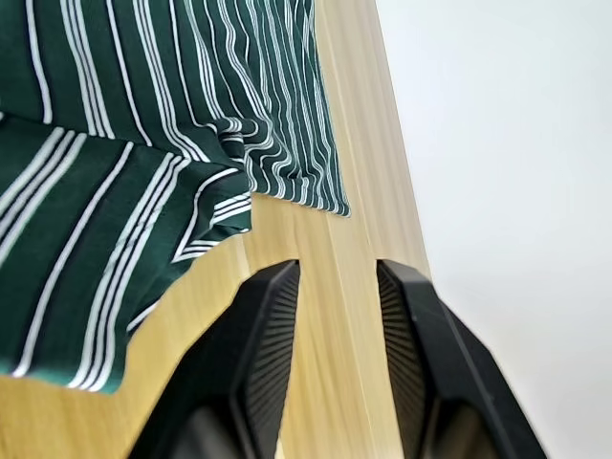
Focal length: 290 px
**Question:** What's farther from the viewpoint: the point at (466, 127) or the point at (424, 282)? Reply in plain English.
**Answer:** Of the point at (466, 127) and the point at (424, 282), the one sitting further away is the point at (466, 127).

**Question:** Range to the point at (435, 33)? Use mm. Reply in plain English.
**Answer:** As far as I can tell, the point at (435, 33) is 617 millimetres from the camera.

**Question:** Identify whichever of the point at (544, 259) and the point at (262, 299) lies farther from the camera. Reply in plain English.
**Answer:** Of the point at (544, 259) and the point at (262, 299), the more remote from the camera is the point at (544, 259).

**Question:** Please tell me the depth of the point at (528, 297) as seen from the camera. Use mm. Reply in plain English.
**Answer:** The point at (528, 297) appears at a camera distance of 618 millimetres.

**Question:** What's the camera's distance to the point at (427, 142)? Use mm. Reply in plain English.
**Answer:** Measured from the camera, the point at (427, 142) is 659 millimetres away.

